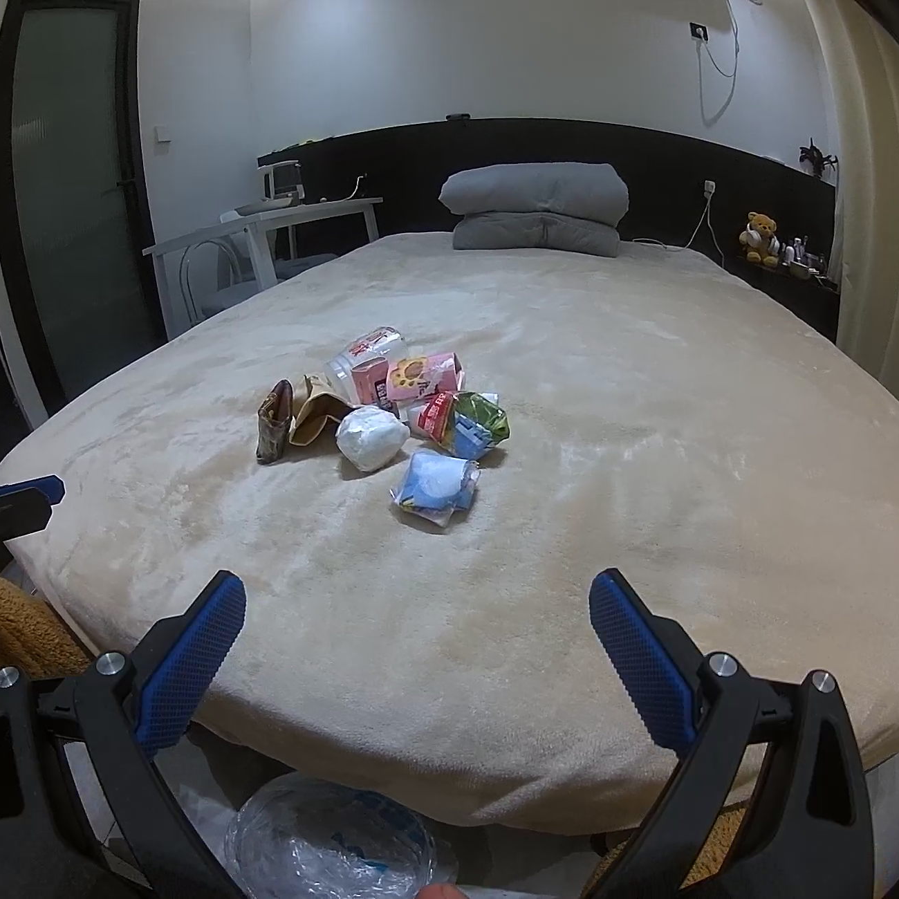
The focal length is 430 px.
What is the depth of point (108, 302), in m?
1.222
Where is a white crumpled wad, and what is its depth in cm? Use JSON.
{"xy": [372, 438], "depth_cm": 29.1}
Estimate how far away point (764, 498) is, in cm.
23.0
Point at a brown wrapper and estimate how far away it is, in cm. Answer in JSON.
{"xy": [275, 422], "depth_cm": 31.0}
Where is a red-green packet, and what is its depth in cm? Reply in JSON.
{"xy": [467, 419], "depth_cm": 28.7}
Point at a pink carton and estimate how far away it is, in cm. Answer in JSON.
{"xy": [419, 377], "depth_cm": 32.2}
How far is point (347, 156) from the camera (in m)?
1.689
